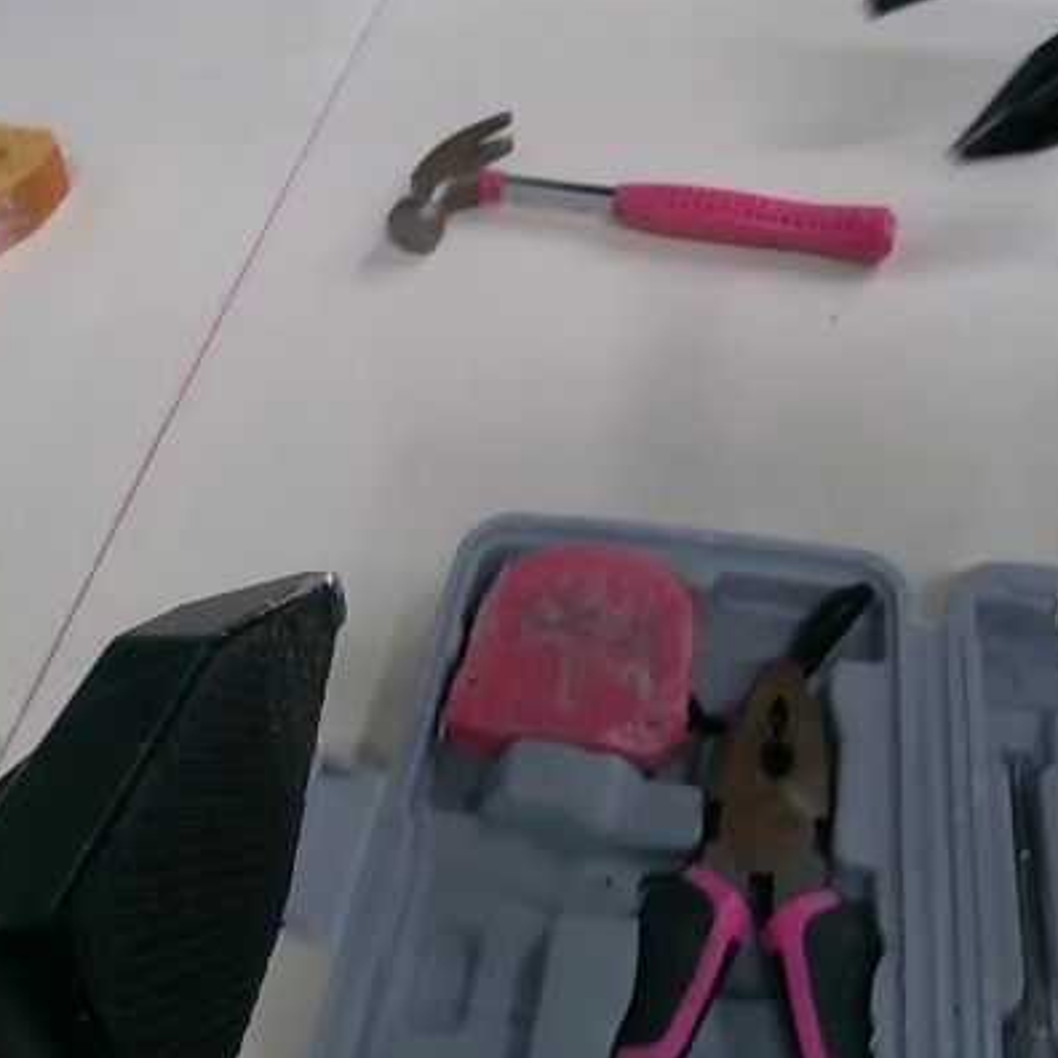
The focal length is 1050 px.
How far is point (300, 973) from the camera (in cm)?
22.8
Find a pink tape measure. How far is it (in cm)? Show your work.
Position in the image: (570, 647)
Edges: (467, 640), (693, 662)
Apparent size = √((693 − 467)² + (662 − 640)²) = 227 px
Physical size ≈ 5.7 cm
Depth = focal length × physical size ÷ apparent size = 1050 × 5.7 ÷ 227 = 26.4 cm
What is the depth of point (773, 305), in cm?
36.2
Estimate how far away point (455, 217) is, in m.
0.40
